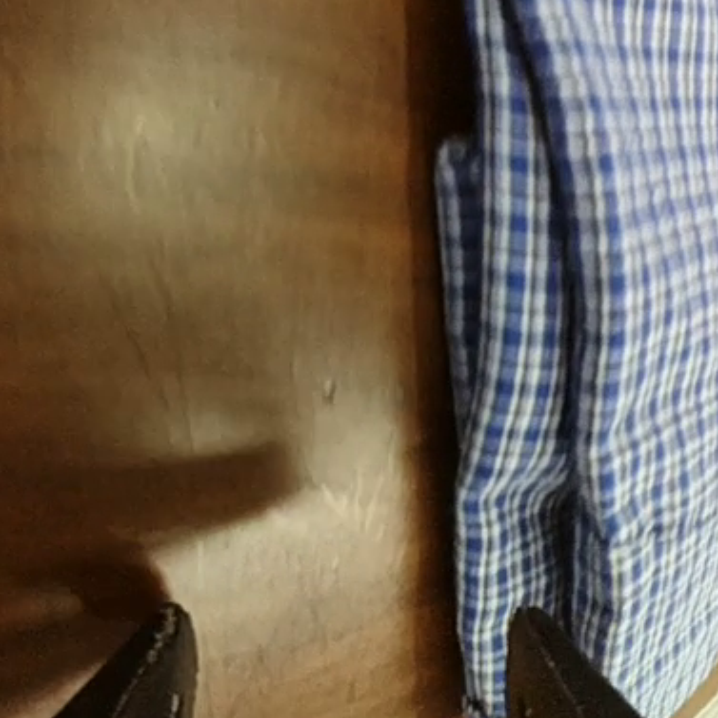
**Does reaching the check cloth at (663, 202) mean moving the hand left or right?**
Right.

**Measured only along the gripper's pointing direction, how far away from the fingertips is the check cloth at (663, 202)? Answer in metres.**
~0.034 m.

